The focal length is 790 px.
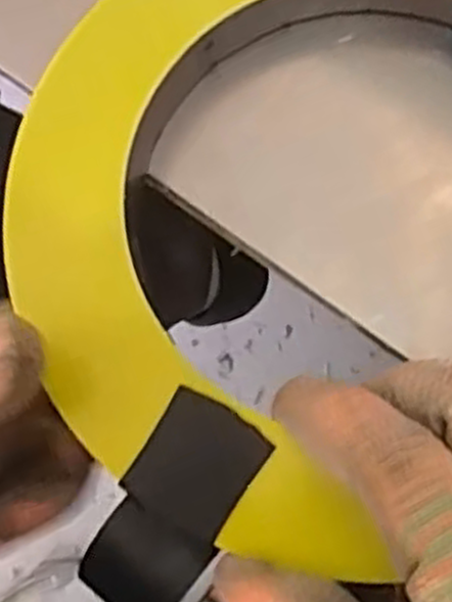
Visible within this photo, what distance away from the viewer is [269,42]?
27.2 cm

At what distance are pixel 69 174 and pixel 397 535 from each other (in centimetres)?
14.4

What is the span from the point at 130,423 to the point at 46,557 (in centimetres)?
79.2

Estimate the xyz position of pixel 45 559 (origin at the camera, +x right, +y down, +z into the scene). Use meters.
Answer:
(-0.194, 0.283, 0.953)

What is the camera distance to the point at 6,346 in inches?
7.79

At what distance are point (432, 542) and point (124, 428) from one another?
0.296ft

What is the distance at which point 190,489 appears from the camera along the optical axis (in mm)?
213

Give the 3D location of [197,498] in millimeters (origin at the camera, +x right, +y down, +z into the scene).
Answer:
(-6, 50, 212)

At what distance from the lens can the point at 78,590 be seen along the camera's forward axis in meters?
0.947

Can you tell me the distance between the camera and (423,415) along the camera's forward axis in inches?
7.40

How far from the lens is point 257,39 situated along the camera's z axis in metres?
0.272

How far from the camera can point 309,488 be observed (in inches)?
8.20

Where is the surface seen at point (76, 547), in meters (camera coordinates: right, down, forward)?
(-0.161, 0.272, 0.954)

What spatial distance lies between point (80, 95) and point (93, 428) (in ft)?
0.332

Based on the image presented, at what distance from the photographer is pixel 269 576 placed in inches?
7.88

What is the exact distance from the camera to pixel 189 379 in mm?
220
